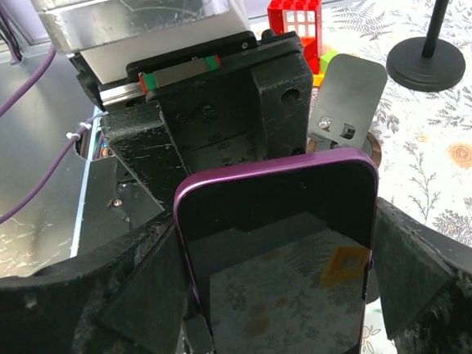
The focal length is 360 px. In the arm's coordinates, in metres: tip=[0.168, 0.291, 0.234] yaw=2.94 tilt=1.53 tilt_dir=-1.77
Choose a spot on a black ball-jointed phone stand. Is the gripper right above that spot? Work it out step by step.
Black ball-jointed phone stand: at (424, 66)
Spot straight below the gripper: (312, 328)
Offset right in the picture ~ 0.179 m
Offset up in the picture ~ 0.342 m
Picture right, in the arm's axes = (cos(yaw), sin(yaw)) = (cos(2.94), sin(2.94)) = (-0.980, 0.200)
Picture up, in the arm's axes = (-sin(yaw), cos(yaw)) = (-0.200, -0.980)
Move = offset right * picture right + offset up * picture up = 0.179 * (-0.980, 0.200) + 0.342 * (-0.200, -0.980) = (-0.244, -0.299) m
New position = tip + move = (0.168, 0.291) + (-0.244, -0.299) = (-0.076, -0.008) m
Length of the move = sqrt((-0.244)**2 + (-0.299)**2) = 0.386 m
Lined up (within 0.02 m)? 0.386 >= 0.02, so no
